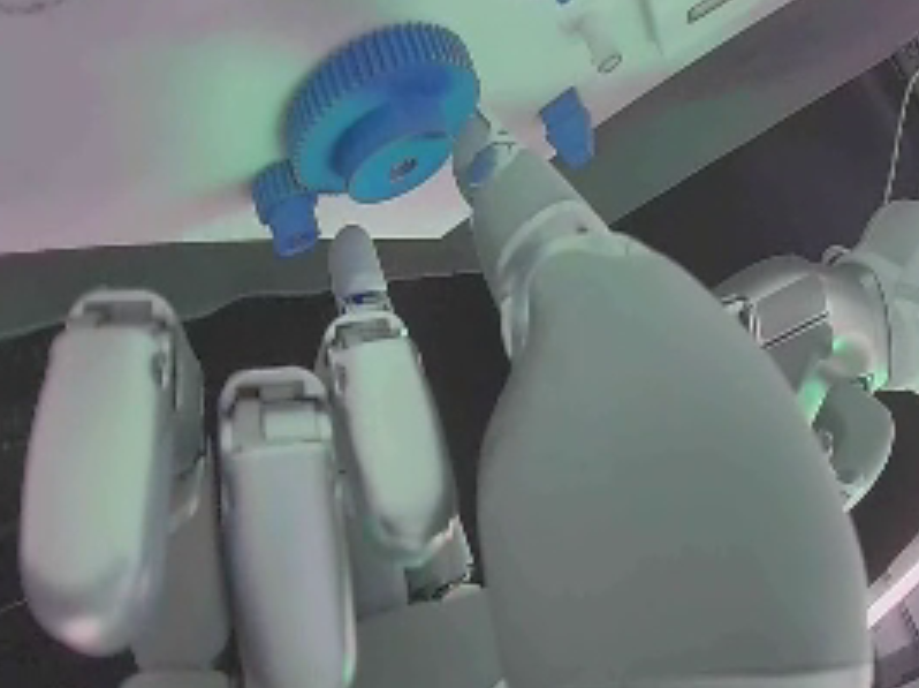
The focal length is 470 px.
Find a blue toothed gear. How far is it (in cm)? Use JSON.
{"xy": [388, 105], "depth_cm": 11.9}
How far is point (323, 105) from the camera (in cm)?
11.2
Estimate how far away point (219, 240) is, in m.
0.165
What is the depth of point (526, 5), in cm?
13.1
